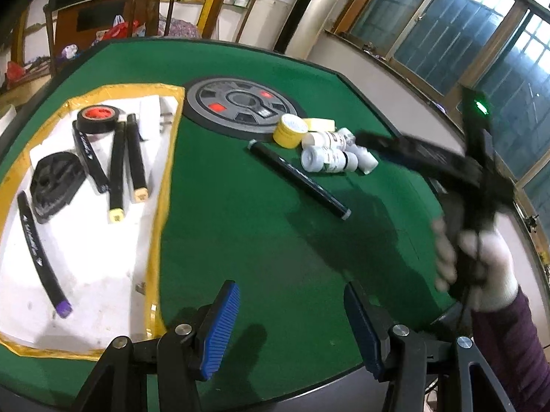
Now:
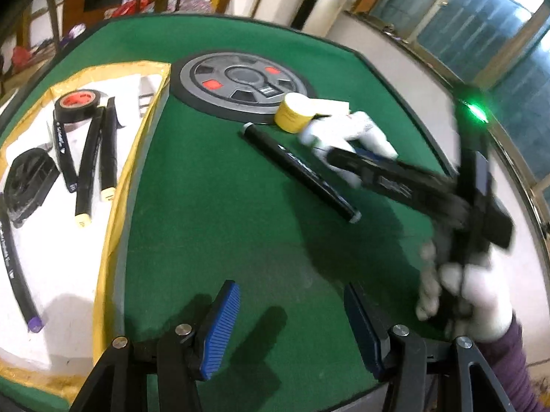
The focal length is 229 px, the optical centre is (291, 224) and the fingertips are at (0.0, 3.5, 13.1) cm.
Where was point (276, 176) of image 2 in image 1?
[280, 184]
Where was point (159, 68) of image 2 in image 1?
[174, 90]
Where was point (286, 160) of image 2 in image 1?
[287, 170]
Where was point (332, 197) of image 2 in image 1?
[326, 199]
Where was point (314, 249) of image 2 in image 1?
[316, 243]
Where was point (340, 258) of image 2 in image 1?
[338, 248]
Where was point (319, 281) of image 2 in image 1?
[322, 268]
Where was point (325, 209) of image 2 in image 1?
[321, 209]
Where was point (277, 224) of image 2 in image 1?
[284, 222]
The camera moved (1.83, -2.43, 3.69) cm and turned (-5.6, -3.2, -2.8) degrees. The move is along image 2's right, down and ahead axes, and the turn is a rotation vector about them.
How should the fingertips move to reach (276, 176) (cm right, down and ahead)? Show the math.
In image 1: (280, 184)
Lens distortion: small
Corrected for the turn = (280, 184) rotated by (5.6, 3.2, 2.8) degrees = (295, 160)
Shift in x = 295 - 276 = 19 px
Pixels from centre = 295 - 291 = 4 px
Depth = (focal length · move right - pixels from centre · move ahead) / shift = (229 · 1.83 - 4 · 3.69) / 19 = (419.07 - 14.76) / 19 = 404.31 / 19 = 21.3 cm
Right of the camera = (x - centre x) · depth / focal length = (276 - 291) · 21.3 / 229 = -1.4 cm
Down from the camera = (y - centre y) · depth / focal length = (176 - 224) · 21.3 / 229 = -4.5 cm
Offset = (right, down, depth) - fingertips = (-1.4, -4.5, 21.3) - (0.0, 3.5, 13.1) = (-1.4, -8.0, 8.2) cm
Between the fingers? no
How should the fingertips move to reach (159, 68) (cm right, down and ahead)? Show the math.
In image 1: (174, 90)
Lens distortion: too large to triangulate
Depth by eye ≈ 16.9 cm
Right of the camera ≈ -14.0 cm
Down from the camera ≈ -16.6 cm
Offset = (right, down, depth) - fingertips = (-14.0, -16.6, 16.9) - (0.0, 3.5, 13.1) = (-14.0, -20.1, 3.8) cm
Between the fingers? no
